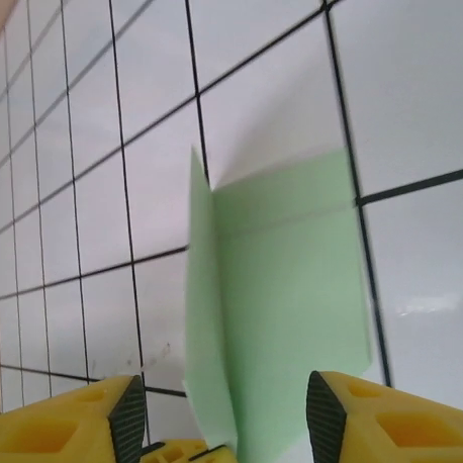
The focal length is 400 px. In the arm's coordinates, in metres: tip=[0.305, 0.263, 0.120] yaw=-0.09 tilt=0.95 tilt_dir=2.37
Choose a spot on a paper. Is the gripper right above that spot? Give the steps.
Paper: pixel (289, 302)
Spot straight below the gripper: (416, 338)
Gap right in the image ≈ -0.064 m
Gap up in the image ≈ 0.012 m
Image right, in the arm's axes = (cos(yaw), sin(yaw)) = (cos(-0.09), sin(-0.09)) = (0.996, -0.090)
Image up, in the arm's axes = (-sin(yaw), cos(yaw)) = (0.090, 0.996)
Move = gap right × image right + gap up × image up = -0.064 × (0.996, -0.090) + 0.012 × (0.090, 0.996) = (-0.063, 0.018) m
New position = tip + move = (0.305, 0.263) + (-0.063, 0.018) = (0.242, 0.281) m
Distance to move = √((-0.063)² + 0.018²) = 0.066 m
Lined up (within 0.02 m)? 0.066 ≥ 0.02, so no
